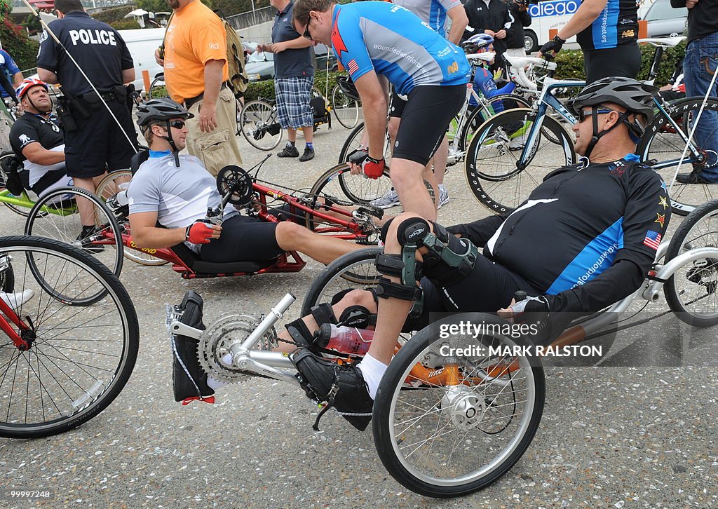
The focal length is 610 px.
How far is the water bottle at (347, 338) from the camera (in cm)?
244.1
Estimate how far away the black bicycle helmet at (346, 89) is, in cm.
521.7
